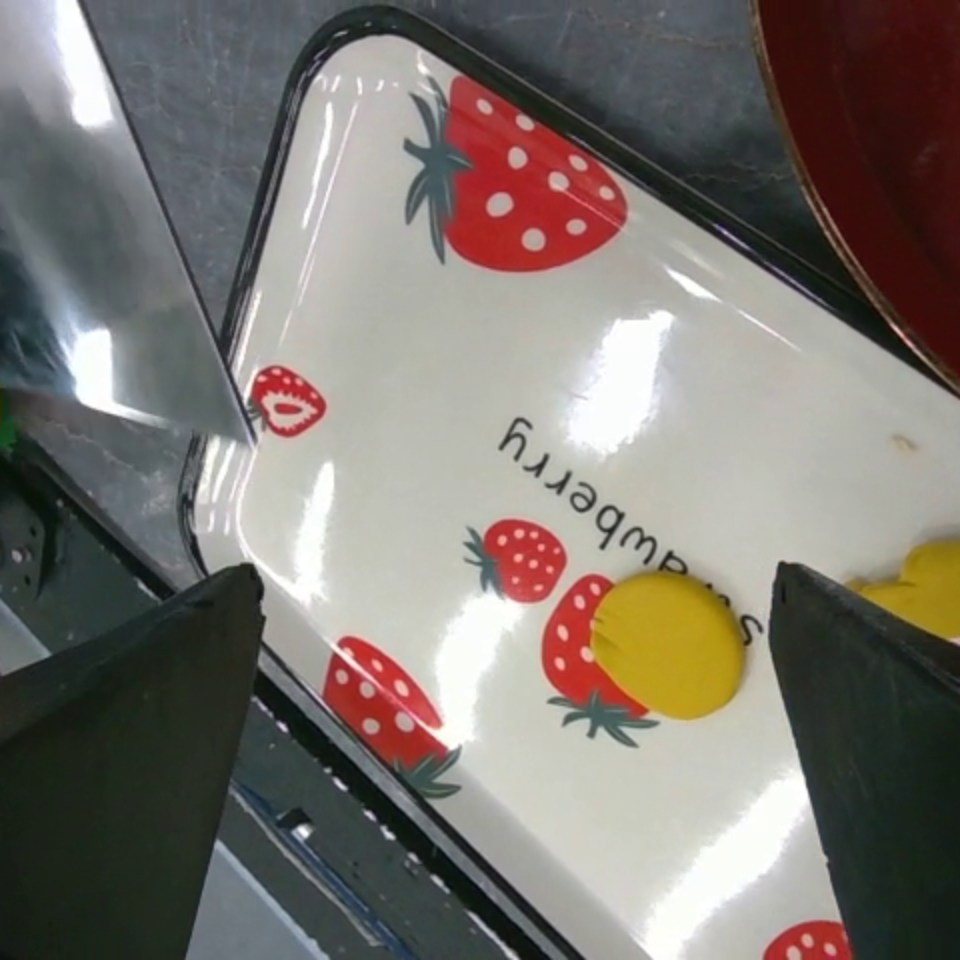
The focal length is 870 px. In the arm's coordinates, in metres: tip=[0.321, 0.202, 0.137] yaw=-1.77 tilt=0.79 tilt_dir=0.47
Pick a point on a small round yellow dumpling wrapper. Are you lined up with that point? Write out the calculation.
Small round yellow dumpling wrapper: pixel (665, 629)
Where the gripper would land if it went straight down: (749, 434)
Offset right in the picture ~ -0.022 m
Offset up in the picture ~ -0.067 m
Picture right, in the arm's axes = (cos(yaw), sin(yaw)) = (cos(-1.77), sin(-1.77)) = (-0.198, -0.980)
Picture up, in the arm's axes = (-sin(yaw), cos(yaw)) = (0.980, -0.198)
Move = offset right * picture right + offset up * picture up = -0.022 * (-0.198, -0.980) + (-0.067) * (0.980, -0.198) = (-0.061, 0.035) m
Goal = tip + move = (0.321, 0.202) + (-0.061, 0.035) = (0.260, 0.237) m
Length of the move = sqrt((-0.061)**2 + 0.035**2) = 0.070 m
Lined up (within 0.02 m)? 0.070 >= 0.02, so no
